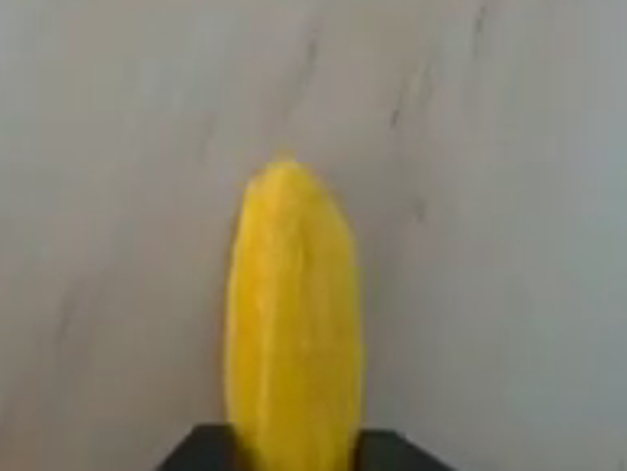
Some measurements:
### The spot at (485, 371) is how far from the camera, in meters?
0.115 meters or so.

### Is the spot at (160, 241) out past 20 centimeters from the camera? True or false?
False

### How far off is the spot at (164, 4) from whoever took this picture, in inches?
Estimated at 4.6 inches.

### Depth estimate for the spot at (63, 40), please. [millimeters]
It's about 114 millimeters away.

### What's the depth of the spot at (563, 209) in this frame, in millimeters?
The camera is 120 millimeters from the spot at (563, 209).

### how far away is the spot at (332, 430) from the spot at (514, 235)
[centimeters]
~3.1 centimeters

